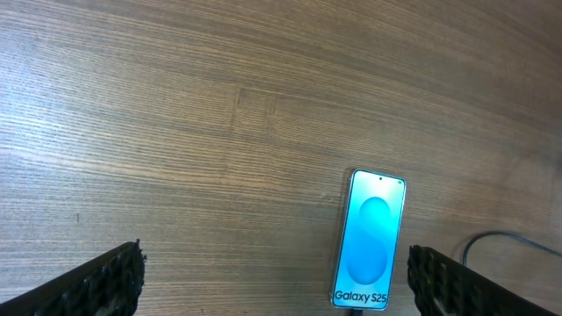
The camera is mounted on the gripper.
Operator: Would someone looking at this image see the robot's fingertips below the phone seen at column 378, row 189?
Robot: yes
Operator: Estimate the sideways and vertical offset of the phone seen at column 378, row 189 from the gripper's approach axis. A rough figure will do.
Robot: right by 0.11 m, down by 0.09 m
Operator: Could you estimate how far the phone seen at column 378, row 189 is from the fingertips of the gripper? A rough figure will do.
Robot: 0.24 m
